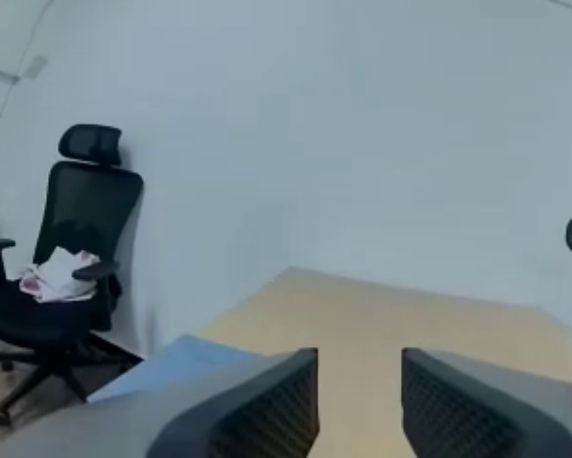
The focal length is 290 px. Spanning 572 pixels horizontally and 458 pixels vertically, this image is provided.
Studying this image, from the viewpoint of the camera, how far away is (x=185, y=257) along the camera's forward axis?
1261 mm

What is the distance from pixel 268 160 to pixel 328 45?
1.673ft

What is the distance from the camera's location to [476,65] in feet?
2.797

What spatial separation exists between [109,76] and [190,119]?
2.015 ft

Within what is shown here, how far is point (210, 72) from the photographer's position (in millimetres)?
1173

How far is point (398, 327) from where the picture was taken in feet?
2.110

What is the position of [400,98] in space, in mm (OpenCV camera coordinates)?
(403, -483, 951)

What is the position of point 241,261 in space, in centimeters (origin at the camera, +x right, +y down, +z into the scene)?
(-17.8, 12.6, 117.9)

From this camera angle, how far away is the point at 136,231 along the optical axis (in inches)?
52.51

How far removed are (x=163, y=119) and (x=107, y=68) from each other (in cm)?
53.1

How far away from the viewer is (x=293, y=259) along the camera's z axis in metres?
1.108

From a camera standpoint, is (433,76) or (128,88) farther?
(128,88)

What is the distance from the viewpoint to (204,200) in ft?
3.978

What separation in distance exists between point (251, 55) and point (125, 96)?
2.206ft

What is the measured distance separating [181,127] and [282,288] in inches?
33.10

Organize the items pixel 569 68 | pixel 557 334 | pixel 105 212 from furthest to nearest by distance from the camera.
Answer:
pixel 105 212 > pixel 569 68 > pixel 557 334

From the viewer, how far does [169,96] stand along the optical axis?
1.239 meters

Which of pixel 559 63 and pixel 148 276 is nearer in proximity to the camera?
pixel 559 63

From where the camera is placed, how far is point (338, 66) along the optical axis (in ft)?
3.323

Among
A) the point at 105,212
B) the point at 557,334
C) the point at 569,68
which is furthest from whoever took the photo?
the point at 105,212

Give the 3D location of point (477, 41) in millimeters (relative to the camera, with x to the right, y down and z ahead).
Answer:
(705, -731, 841)

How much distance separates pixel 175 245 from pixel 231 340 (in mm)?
850

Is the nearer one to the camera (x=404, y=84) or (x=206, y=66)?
(x=404, y=84)
